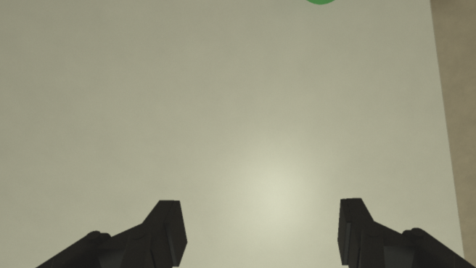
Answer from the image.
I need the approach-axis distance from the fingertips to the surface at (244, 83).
roughly 0.427 meters
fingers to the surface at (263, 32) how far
roughly 0.428 meters
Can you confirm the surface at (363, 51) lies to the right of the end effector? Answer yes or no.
yes
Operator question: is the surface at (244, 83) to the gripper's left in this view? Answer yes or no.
yes
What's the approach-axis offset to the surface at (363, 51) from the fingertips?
roughly 0.426 meters
